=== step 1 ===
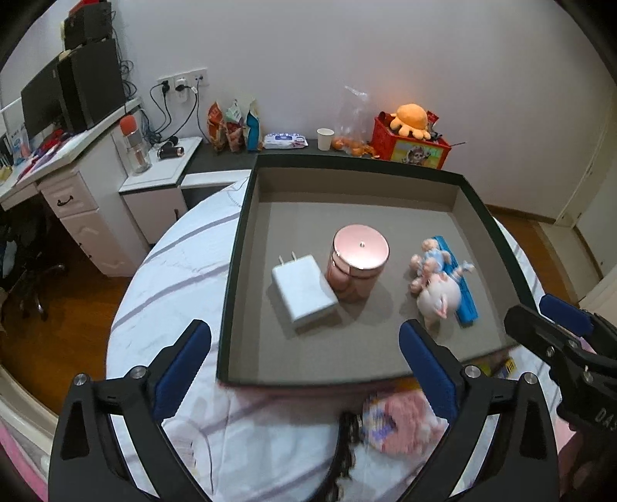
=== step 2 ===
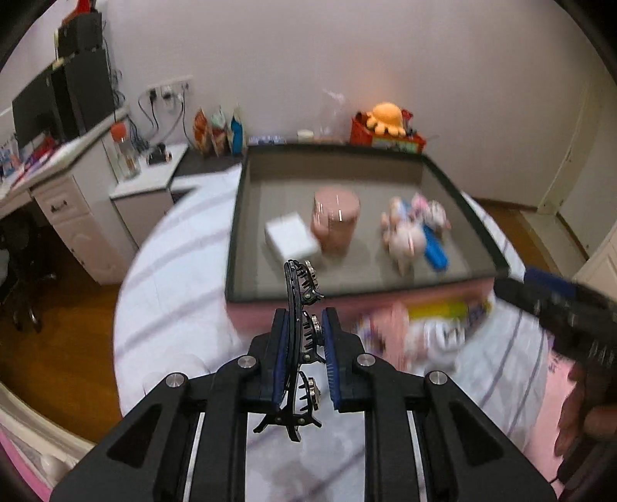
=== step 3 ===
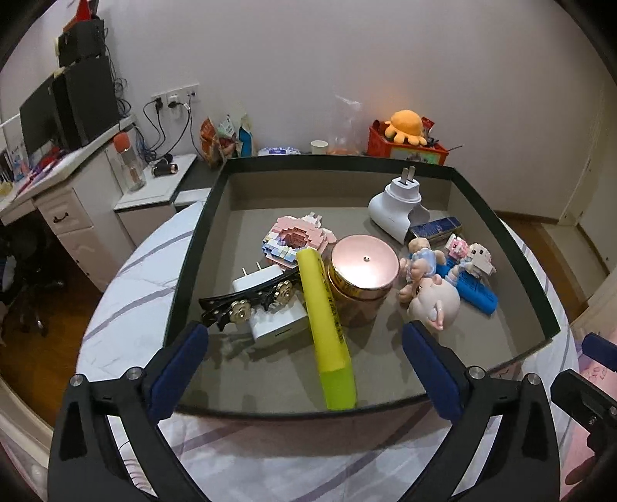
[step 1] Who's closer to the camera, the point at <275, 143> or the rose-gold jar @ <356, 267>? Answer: rose-gold jar @ <356, 267>
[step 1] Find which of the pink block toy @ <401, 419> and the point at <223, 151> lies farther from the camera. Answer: point at <223, 151>
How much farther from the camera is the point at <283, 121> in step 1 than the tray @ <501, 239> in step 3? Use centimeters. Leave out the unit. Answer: 81.0
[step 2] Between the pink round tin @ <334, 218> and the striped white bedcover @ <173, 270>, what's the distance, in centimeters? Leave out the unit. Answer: 17.2
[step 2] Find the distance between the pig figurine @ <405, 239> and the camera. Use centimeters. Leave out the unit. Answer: 21.3
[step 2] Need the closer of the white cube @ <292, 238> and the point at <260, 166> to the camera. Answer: white cube @ <292, 238>
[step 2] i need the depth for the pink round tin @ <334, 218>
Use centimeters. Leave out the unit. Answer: 21.4
